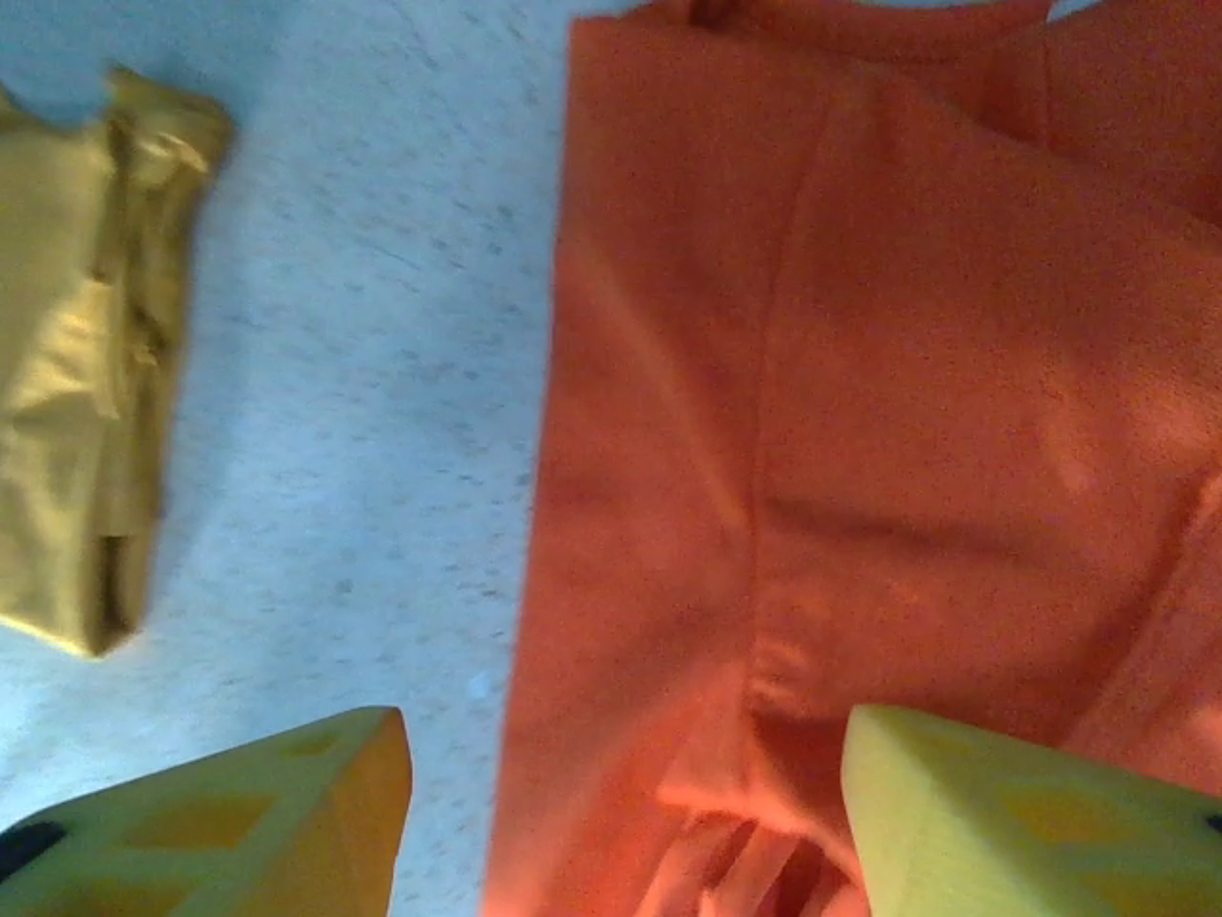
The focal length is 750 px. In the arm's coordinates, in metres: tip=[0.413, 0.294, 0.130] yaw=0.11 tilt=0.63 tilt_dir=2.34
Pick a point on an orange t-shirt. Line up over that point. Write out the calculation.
Orange t-shirt: at (884, 421)
Spot straight below the gripper: (785, 616)
Error right in the image ≈ 0.022 m
Error up in the image ≈ 0.046 m
Image right, in the arm's axes = (cos(yaw), sin(yaw)) = (cos(0.11), sin(0.11)) = (0.994, 0.110)
Image up, in the arm's axes = (-sin(yaw), cos(yaw)) = (-0.110, 0.994)
Move = error right × image right + error up × image up = 0.022 × (0.994, 0.110) + 0.046 × (-0.110, 0.994) = (0.017, 0.048) m
New position = tip + move = (0.413, 0.294) + (0.017, 0.048) = (0.430, 0.342) m
Length of the move = √(0.017² + 0.048²) = 0.051 m
Lined up already (within 0.02 m)? 0.051 ≥ 0.02, so no
